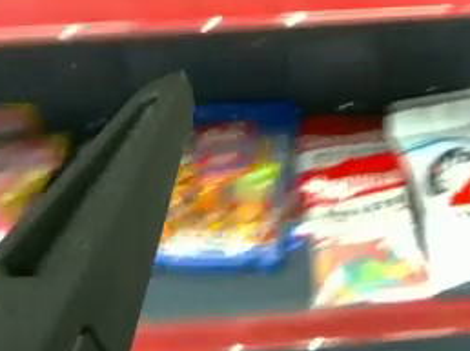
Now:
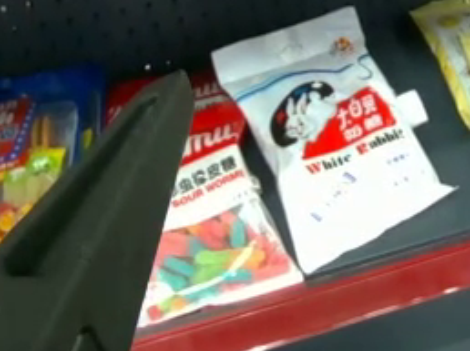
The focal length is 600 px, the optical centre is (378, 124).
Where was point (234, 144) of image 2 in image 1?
[403, 186]
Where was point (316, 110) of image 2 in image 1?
[461, 169]
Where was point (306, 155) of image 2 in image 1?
[451, 203]
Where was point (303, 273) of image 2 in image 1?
[434, 291]
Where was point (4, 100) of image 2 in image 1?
[236, 120]
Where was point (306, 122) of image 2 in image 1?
[454, 178]
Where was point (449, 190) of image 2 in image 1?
out of view
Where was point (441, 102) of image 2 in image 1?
out of view
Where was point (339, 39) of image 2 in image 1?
out of view
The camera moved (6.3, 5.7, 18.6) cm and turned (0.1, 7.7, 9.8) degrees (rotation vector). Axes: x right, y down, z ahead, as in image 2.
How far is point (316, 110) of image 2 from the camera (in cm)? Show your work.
Match in image 1: (461, 169)
Lens distortion: small
Without the rotation = (461, 169) rotated by (-0.1, -7.7, -9.8) degrees = (387, 162)
Shift in x = 387 - 316 = 71 px
Pixels from centre = 387 - 378 = 9 px
Depth = (focal length * move right - pixels from centre * move ahead) / shift = (600 * 6.3 - 9 * 18.6) / 71 = (3780 - 167.4) / 71 = 3612.6 / 71 = 50.9 cm
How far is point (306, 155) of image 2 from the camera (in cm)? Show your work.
Match in image 1: (451, 203)
Lens distortion: small
Without the rotation = (451, 203) rotated by (-0.1, -7.7, -9.8) degrees = (383, 197)
Shift in x = 383 - 306 = 77 px
Pixels from centre = 383 - 378 = 5 px
Depth = (focal length * move right - pixels from centre * move ahead) / shift = (600 * 6.3 - 5 * 18.6) / 77 = (3780 - 93) / 77 = 3687 / 77 = 47.9 cm
